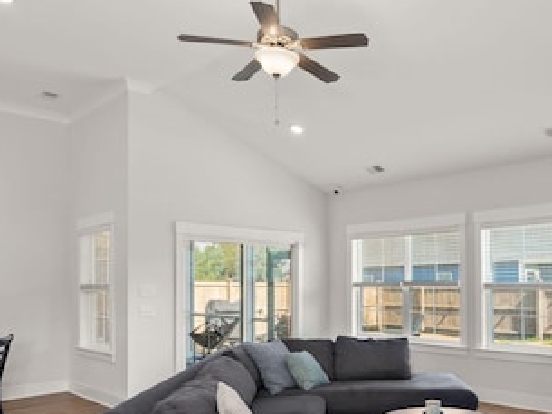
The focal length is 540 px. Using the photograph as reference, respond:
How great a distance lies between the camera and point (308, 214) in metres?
7.44

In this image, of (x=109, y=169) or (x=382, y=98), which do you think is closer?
(x=382, y=98)

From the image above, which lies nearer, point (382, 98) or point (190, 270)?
point (382, 98)

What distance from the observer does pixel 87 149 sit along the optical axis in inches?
272

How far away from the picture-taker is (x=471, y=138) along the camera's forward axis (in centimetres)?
533

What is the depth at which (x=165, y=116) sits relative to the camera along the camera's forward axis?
625 cm

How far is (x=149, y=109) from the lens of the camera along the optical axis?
20.2 ft

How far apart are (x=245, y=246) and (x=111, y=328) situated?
5.84 ft

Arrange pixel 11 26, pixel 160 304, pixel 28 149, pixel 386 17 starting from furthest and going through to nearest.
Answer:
1. pixel 28 149
2. pixel 160 304
3. pixel 11 26
4. pixel 386 17

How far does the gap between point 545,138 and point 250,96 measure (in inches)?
117

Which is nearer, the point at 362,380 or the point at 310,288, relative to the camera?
the point at 362,380

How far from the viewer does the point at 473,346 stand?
5758 millimetres

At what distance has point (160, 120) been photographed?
6213 mm

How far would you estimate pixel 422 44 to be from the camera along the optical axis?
4181 millimetres

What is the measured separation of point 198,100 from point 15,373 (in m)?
3.86

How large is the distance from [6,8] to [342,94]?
2724 mm

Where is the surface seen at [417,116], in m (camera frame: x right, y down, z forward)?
(1.39, -0.87, 5.20)

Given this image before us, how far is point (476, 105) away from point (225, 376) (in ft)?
10.5

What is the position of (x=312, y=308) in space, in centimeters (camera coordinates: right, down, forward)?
(52, 141, 730)

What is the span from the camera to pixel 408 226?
6619 mm

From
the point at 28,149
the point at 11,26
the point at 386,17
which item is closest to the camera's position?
the point at 386,17

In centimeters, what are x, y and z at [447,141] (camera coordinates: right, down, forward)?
(181, -68, 552)

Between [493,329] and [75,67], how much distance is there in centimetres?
511
